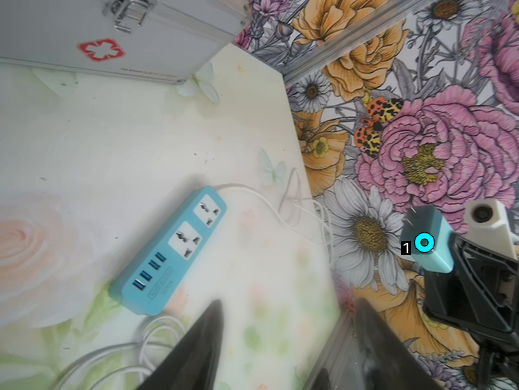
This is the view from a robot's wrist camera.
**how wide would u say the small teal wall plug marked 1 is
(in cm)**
~4.3 centimetres.

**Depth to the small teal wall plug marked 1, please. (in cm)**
~17.9 centimetres.

